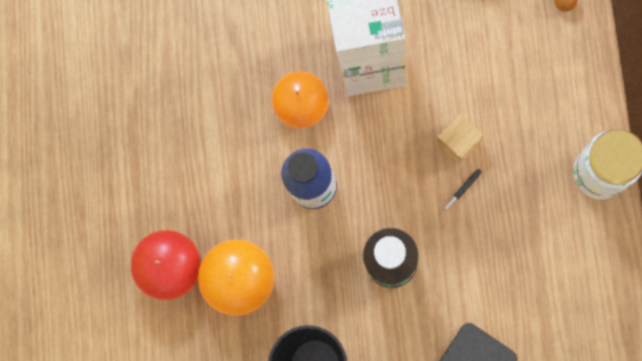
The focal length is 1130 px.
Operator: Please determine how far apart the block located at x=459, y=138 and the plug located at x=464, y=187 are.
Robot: 6 centimeters
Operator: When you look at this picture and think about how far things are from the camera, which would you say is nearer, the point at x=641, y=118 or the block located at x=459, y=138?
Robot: The block located at x=459, y=138
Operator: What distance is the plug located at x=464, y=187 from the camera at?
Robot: 124 centimeters
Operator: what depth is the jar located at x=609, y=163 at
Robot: 113 centimeters
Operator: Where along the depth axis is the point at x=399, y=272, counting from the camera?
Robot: 113 centimeters
